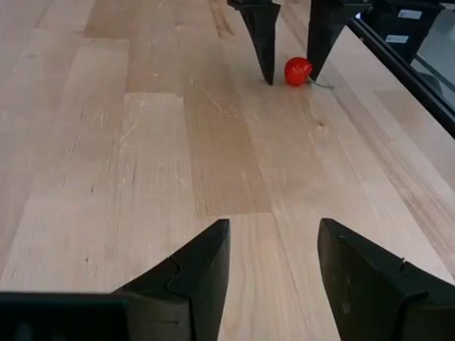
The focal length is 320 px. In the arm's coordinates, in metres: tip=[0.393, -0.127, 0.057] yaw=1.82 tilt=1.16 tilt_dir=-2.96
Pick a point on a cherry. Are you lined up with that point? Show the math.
Cherry: at (296, 71)
Going straight down, the gripper lands at: (243, 311)
Gap right in the image ~ 0.047 m
Gap up in the image ~ 0.215 m
Image right, in the arm's axes = (cos(yaw), sin(yaw)) = (cos(1.82), sin(1.82)) = (-0.247, 0.969)
Image up, in the arm's axes = (-sin(yaw), cos(yaw)) = (-0.969, -0.247)
Move = gap right * image right + gap up * image up = 0.047 * (-0.247, 0.969) + 0.215 * (-0.969, -0.247) = (-0.220, -0.008) m
Goal = tip + move = (0.393, -0.127) + (-0.220, -0.008) = (0.173, -0.135) m
Distance to move = sqrt((-0.220)**2 + (-0.008)**2) = 0.220 m
Lined up (within 0.02 m)? 0.220 >= 0.02, so no
